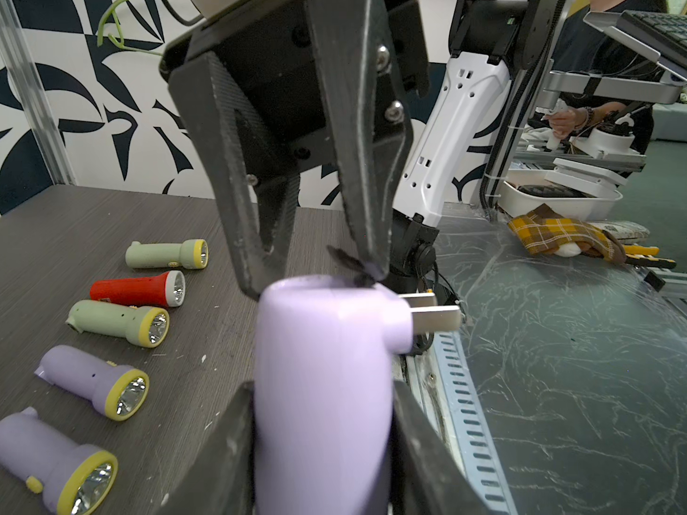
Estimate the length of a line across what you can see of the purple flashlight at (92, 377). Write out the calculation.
Actual size: about 12.0 cm
Edge pixels: (46, 353), (142, 403)
Size in the image = sqrt((142 - 46)^2 + (403 - 353)^2) = 108 px
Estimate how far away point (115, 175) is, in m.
0.79
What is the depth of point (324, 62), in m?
0.09
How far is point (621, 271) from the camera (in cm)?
59.6
